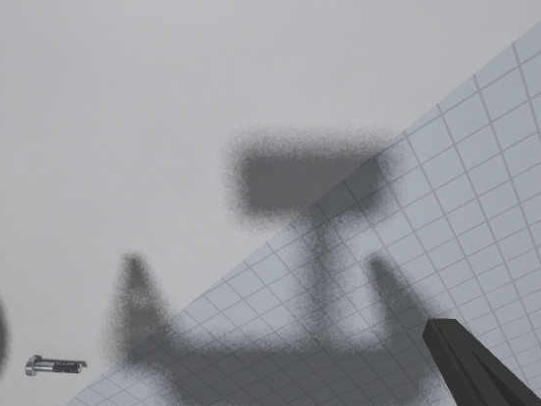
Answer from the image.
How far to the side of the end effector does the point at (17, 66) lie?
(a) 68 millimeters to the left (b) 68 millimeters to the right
a
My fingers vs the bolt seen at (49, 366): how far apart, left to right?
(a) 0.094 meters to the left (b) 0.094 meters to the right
a
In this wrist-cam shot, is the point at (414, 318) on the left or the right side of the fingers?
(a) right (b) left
a
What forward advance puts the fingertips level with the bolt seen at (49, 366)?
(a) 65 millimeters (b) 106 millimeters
a
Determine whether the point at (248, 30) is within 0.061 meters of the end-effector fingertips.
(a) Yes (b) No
b
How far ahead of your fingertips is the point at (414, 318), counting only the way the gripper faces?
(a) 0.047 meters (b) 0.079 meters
b
